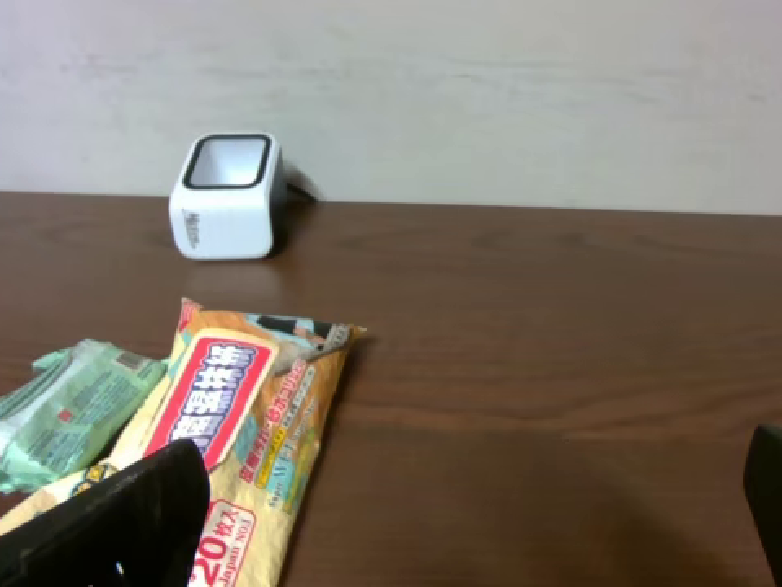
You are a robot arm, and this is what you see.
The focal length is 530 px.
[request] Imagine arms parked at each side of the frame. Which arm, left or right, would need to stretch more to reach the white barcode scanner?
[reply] Right.
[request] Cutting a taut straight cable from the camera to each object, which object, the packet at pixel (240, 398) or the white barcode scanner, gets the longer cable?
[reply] The white barcode scanner.
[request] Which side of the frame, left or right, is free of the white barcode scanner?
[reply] Right.
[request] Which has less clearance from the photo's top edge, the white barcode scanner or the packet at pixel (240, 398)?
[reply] The white barcode scanner.
